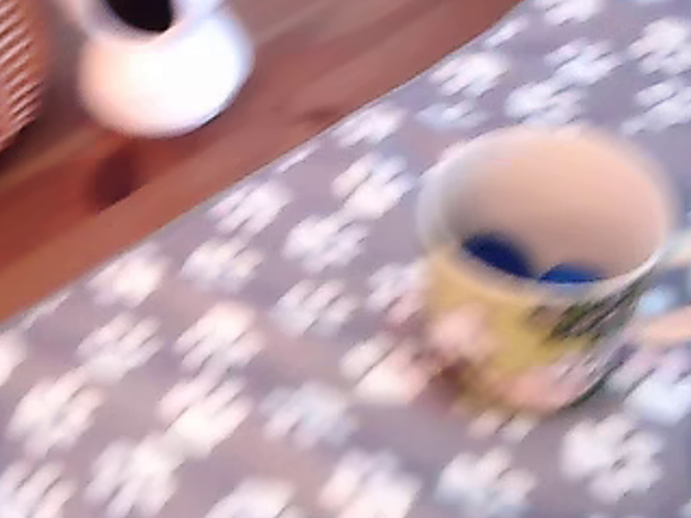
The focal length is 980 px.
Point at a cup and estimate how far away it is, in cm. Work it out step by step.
Location: (572, 191)
Edges: (496, 134), (614, 363)
Span in the image = √((614 − 496)² + (363 − 134)²) = 258 px
Physical span ≈ 8.9 cm
Distance from the camera = focal length × physical span / span in the image = 980 × 8.9 / 258 = 33.8 cm
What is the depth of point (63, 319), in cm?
40.4
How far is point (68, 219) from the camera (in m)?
0.442
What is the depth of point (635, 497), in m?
0.332
